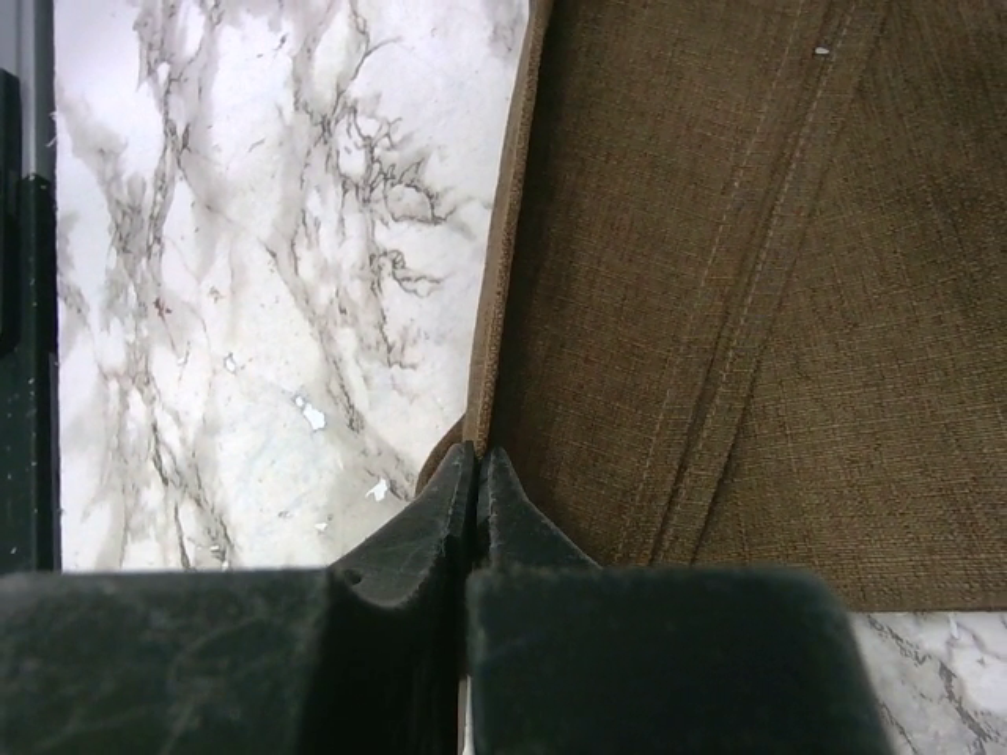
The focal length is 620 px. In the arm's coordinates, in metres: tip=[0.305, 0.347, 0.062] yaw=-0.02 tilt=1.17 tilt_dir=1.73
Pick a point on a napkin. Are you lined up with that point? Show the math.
Napkin: pixel (708, 283)
Going straight down, the gripper lands at: (530, 476)
Gap right in the image ≈ 0.054 m
Gap up in the image ≈ 0.050 m
Image right, in the arm's axes = (cos(yaw), sin(yaw)) = (cos(-0.02), sin(-0.02)) = (1.000, -0.020)
Image up, in the arm's axes = (-sin(yaw), cos(yaw)) = (0.020, 1.000)
Move = gap right * image right + gap up * image up = 0.054 * (1.000, -0.020) + 0.050 * (0.020, 1.000) = (0.055, 0.049) m
Goal = tip + move = (0.305, 0.347) + (0.055, 0.049) = (0.360, 0.396) m
Length of the move = sqrt(0.055^2 + 0.049^2) = 0.074 m
Lined up (within 0.02 m)? 0.074 >= 0.02, so no
